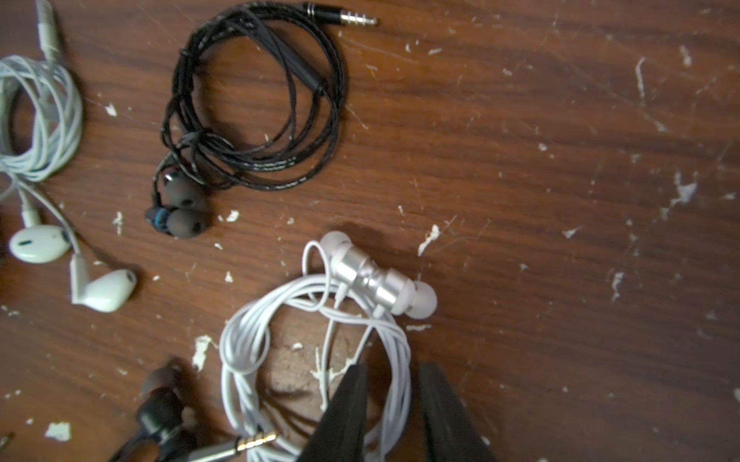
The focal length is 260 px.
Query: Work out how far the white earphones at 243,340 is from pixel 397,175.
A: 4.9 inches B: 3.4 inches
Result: B: 3.4 inches
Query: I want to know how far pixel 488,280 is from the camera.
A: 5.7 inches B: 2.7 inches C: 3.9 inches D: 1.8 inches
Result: C: 3.9 inches
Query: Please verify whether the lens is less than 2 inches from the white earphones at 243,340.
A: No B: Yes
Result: A: No
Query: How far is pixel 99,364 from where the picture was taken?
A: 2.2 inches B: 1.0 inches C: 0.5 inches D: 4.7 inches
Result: D: 4.7 inches
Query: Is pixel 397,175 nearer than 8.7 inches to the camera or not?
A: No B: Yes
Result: B: Yes
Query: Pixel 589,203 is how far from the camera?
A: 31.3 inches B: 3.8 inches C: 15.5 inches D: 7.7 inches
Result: B: 3.8 inches
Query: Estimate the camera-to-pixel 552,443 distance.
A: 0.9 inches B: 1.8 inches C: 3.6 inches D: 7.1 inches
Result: C: 3.6 inches
